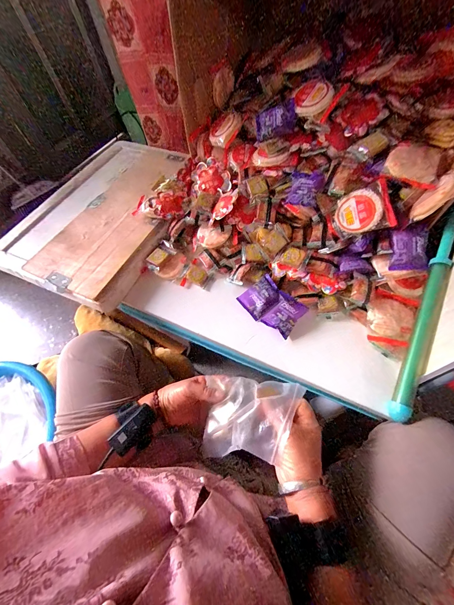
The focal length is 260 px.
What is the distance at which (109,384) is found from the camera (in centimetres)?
46.2

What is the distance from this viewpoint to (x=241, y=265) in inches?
22.15

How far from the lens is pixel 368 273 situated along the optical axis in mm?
505

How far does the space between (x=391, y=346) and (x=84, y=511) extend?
19.32 inches

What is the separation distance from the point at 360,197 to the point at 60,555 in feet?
1.982

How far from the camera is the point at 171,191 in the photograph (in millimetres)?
659

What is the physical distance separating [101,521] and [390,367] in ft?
1.537

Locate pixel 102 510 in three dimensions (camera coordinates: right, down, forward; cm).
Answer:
(-11.3, 19.0, 23.5)

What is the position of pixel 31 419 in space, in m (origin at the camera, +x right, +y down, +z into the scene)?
(-0.408, 0.243, 0.538)

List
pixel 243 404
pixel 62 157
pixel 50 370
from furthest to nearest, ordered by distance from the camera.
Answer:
pixel 62 157 > pixel 50 370 > pixel 243 404

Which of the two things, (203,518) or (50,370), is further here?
(50,370)

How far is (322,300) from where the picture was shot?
0.510 m

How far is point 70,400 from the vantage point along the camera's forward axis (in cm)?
44.9

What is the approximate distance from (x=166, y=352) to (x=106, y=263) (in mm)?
244

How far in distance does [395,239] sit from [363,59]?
0.351m

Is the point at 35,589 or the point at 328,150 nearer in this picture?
the point at 35,589

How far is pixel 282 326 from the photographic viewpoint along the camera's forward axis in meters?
0.490

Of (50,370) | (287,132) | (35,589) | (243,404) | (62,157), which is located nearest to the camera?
(35,589)

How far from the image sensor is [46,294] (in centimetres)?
125.7

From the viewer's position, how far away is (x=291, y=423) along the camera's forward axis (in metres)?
0.361

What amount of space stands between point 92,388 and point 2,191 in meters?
1.585

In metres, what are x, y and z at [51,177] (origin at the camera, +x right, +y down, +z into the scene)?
(-1.014, -0.720, 1.491)

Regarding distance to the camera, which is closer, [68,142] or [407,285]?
[407,285]
